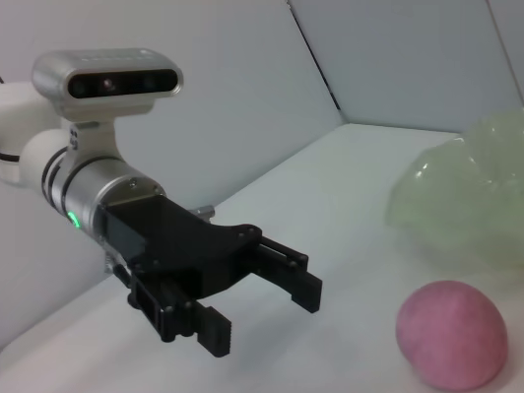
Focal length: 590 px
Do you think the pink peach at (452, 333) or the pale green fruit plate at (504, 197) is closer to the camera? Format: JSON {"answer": "pink peach"}
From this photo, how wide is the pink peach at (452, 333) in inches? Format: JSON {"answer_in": 2.5}
